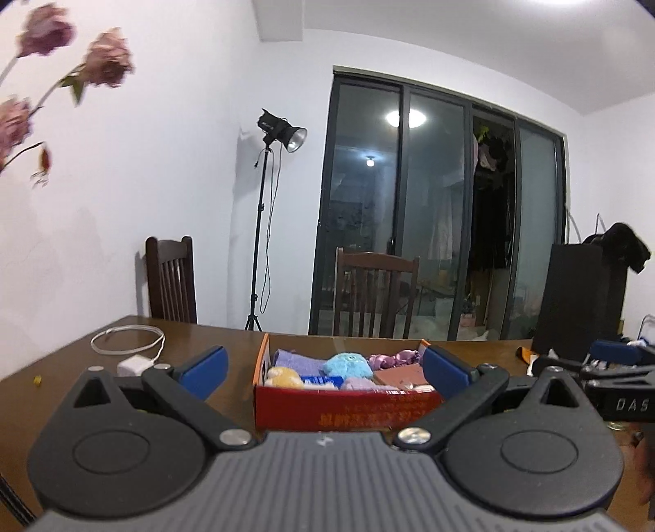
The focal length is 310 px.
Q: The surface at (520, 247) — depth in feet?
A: 7.5
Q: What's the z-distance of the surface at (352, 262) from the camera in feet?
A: 4.7
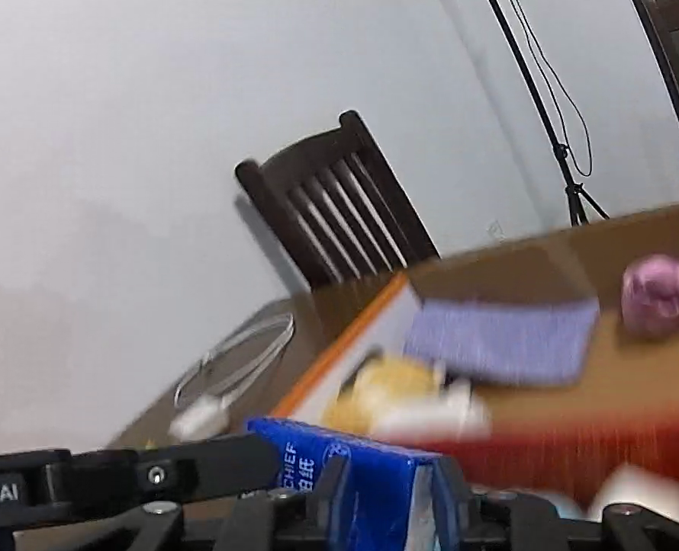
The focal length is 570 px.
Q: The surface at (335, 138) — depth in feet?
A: 3.8
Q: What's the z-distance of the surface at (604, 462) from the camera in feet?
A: 0.7
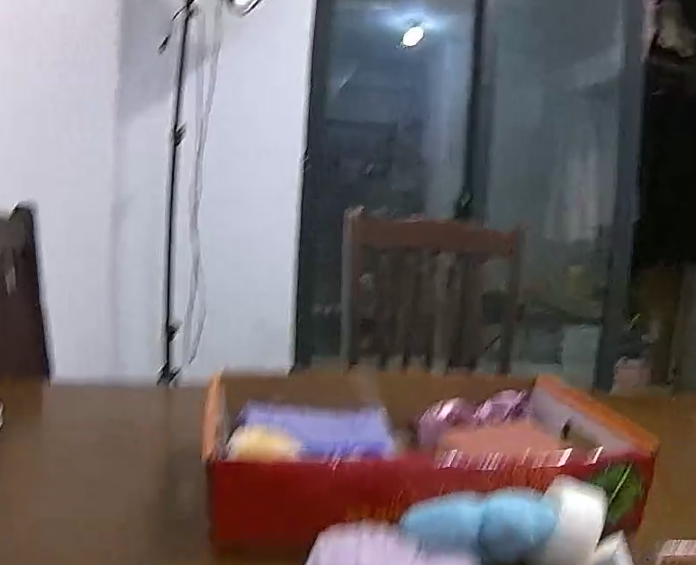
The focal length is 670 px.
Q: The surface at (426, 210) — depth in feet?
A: 7.6
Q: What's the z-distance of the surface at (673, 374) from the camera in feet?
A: 9.7
